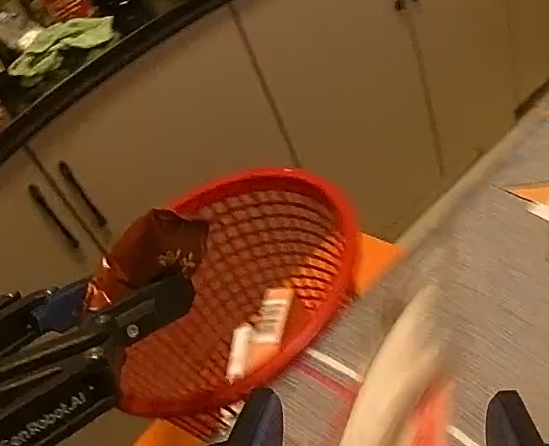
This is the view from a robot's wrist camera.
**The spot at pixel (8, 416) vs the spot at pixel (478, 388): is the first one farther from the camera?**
nope

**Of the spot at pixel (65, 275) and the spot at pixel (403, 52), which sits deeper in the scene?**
the spot at pixel (403, 52)

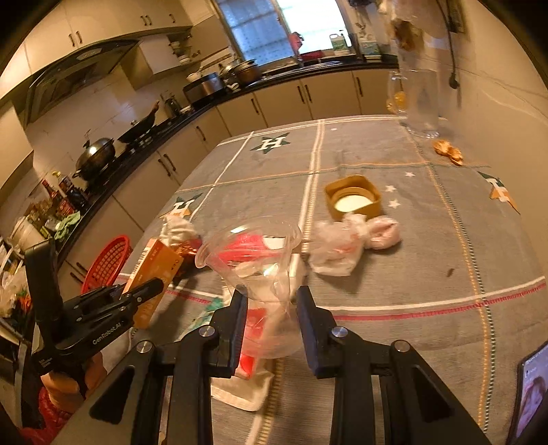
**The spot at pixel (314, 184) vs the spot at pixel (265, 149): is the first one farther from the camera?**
nope

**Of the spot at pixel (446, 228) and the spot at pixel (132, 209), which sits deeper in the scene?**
the spot at pixel (132, 209)

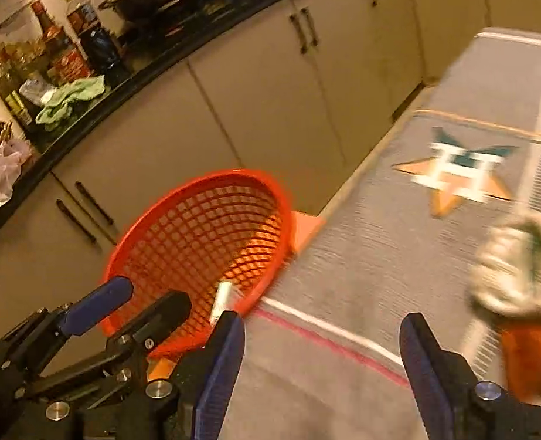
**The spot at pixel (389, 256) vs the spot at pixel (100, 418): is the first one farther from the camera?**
yep

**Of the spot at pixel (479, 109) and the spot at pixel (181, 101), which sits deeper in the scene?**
the spot at pixel (181, 101)

